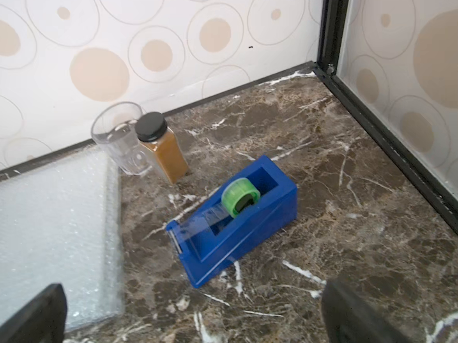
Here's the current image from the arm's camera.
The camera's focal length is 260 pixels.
Which is closer, the bottle or the bubble wrap sheet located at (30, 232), to the gripper fingertips?
The bottle.
